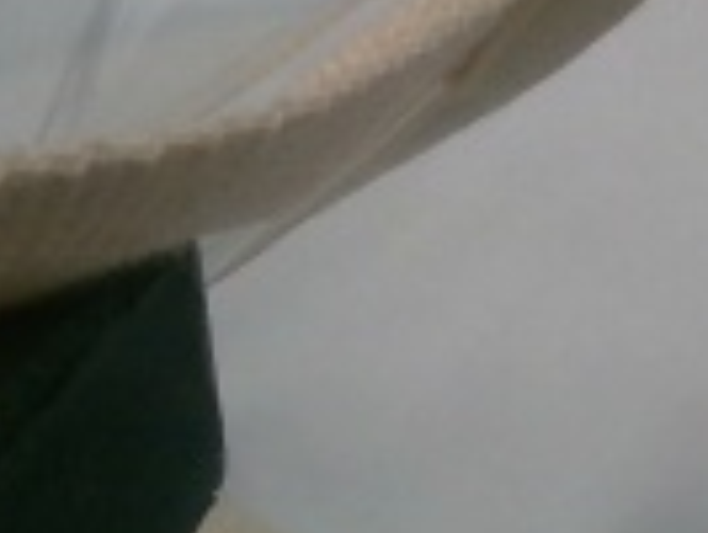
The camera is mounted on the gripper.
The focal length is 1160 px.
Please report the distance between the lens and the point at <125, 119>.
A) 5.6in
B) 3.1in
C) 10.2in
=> C
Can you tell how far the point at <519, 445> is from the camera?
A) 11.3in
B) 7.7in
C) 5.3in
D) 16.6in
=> B
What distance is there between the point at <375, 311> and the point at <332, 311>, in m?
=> 0.008m.
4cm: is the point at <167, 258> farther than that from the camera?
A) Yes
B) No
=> A
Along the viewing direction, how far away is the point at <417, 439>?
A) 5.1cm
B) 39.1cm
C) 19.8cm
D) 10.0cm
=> C
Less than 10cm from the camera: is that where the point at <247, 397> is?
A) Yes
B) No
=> B
